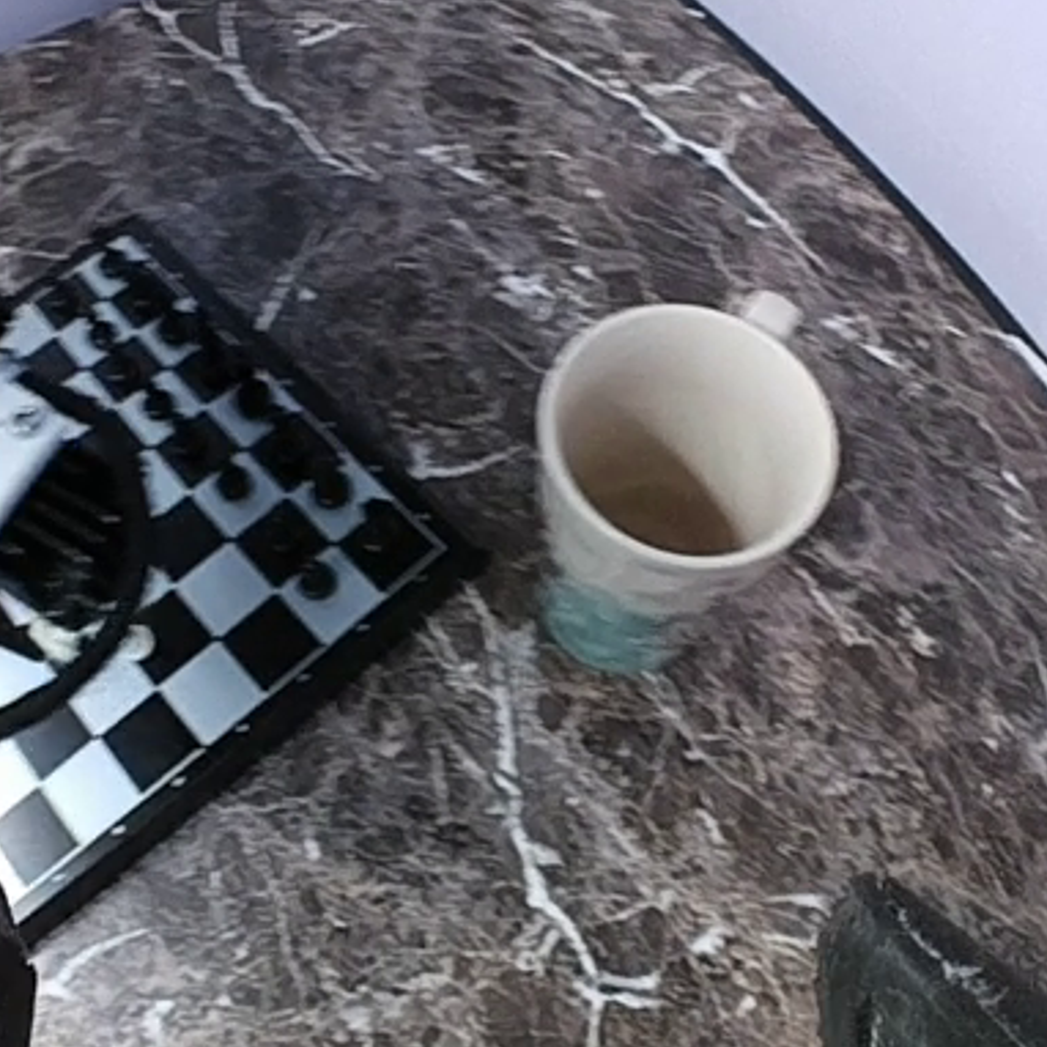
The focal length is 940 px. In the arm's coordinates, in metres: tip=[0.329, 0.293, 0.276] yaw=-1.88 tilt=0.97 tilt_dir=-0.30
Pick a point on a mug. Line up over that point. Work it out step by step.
Mug: pixel (686, 431)
Spot straight below the gripper: (429, 956)
Offset right in the picture ≈ 0.093 m
Offset up in the picture ≈ 0.175 m
Picture right, in the arm's axes = (cos(yaw), sin(yaw)) = (cos(-1.88), sin(-1.88)) = (-0.304, -0.953)
Picture up, in the arm's axes = (-sin(yaw), cos(yaw)) = (0.953, -0.304)
Move = offset right × picture right + offset up × picture up = 0.093 × (-0.304, -0.953) + 0.175 × (0.953, -0.304) = (0.139, -0.142) m
Goal = tip + move = (0.329, 0.293) + (0.139, -0.142) = (0.468, 0.151) m
Distance to move = √(0.139² + (-0.142)²) = 0.199 m
Lined up to begin with (within 0.02 m)? 0.199 ≥ 0.02, so no
